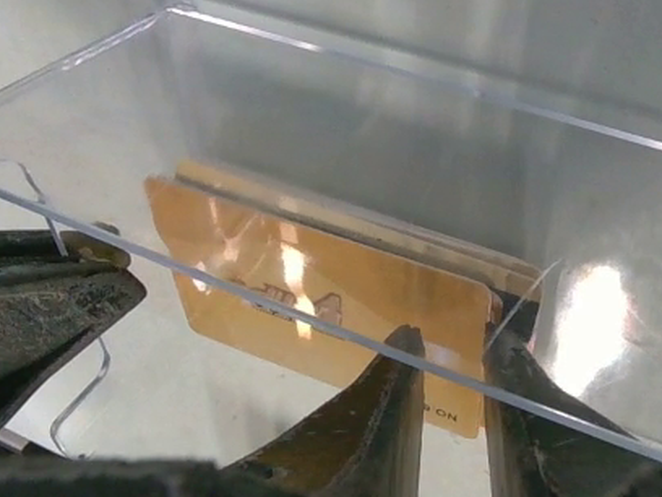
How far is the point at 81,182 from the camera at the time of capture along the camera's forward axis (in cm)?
22.1

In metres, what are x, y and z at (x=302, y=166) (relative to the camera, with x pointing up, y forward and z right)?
(0.019, 0.166, -0.006)

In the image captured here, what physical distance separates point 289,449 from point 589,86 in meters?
0.078

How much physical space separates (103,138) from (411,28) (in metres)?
0.105

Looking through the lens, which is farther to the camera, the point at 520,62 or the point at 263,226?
the point at 263,226

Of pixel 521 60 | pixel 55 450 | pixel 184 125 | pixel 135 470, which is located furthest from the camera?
pixel 55 450

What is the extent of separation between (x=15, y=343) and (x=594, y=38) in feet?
0.430

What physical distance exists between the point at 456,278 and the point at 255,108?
6.2 centimetres

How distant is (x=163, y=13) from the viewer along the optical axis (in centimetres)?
16.0

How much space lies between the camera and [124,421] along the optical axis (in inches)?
13.10

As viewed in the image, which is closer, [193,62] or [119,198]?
[193,62]

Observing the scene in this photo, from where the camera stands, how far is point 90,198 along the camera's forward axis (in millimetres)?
224

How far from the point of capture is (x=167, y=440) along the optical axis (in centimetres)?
32.2

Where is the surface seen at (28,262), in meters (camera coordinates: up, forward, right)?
(-0.003, 0.158, -0.061)

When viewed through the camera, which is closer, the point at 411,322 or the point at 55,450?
the point at 411,322

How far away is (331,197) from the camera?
0.168 m

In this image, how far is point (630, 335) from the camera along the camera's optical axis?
0.477 feet

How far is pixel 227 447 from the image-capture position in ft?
0.969

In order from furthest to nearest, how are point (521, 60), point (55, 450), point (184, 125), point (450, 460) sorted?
point (55, 450) > point (450, 460) > point (184, 125) > point (521, 60)

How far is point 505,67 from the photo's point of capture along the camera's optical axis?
0.123 metres

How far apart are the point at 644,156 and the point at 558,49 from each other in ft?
0.081

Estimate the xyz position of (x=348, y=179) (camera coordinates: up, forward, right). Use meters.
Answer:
(0.016, 0.161, 0.005)

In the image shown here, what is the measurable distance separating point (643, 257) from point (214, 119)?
0.103 meters
